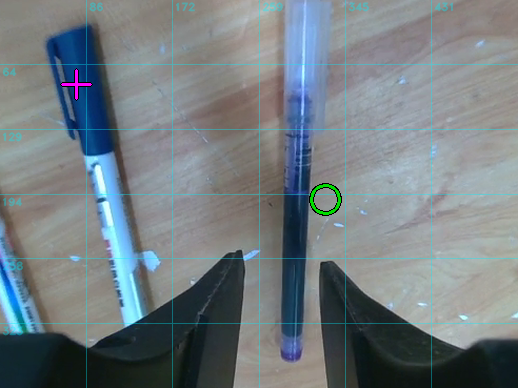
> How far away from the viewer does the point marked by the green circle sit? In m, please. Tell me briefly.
Maybe 0.160 meters.
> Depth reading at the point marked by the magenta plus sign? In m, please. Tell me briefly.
Depth: 0.137 meters.
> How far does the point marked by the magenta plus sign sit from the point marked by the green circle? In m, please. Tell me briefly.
Approximately 0.095 meters.
